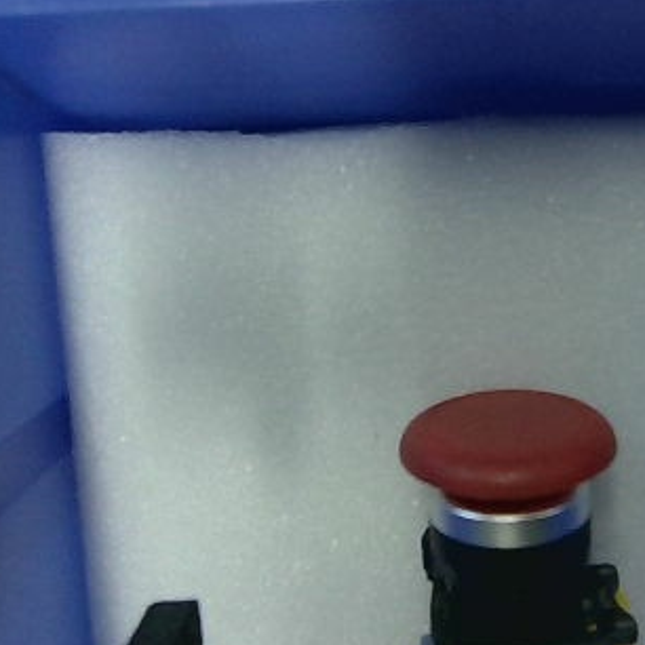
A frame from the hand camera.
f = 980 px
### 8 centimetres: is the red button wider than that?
nope

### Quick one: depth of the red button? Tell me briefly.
About 16.4 centimetres from the camera.

